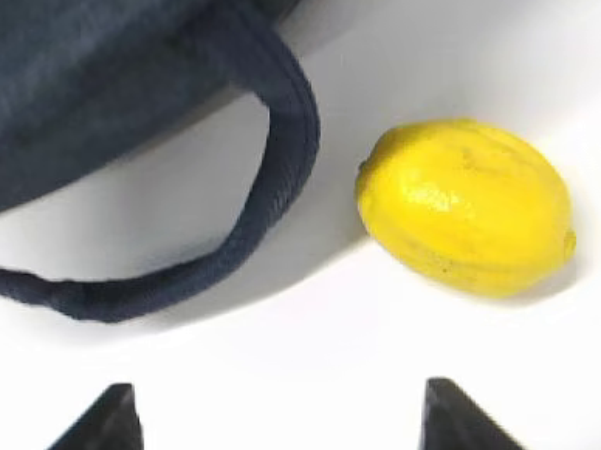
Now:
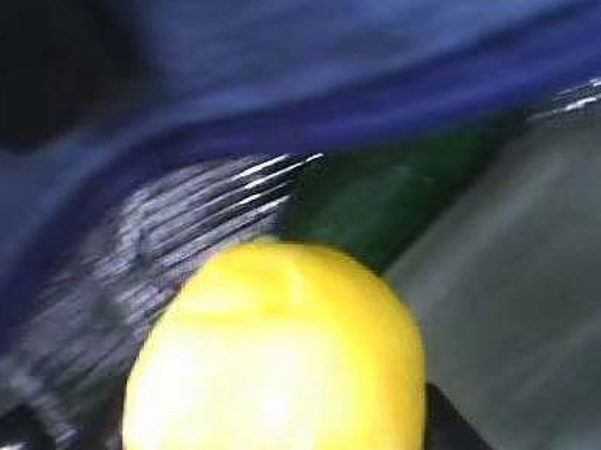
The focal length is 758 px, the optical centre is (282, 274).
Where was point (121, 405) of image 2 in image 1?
on the gripper
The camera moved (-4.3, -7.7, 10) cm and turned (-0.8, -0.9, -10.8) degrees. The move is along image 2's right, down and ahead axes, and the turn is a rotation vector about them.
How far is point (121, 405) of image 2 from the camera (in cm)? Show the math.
Same point in image 1: it moves with the camera, so can't triangulate
Estimated depth ≈ 10.5 cm
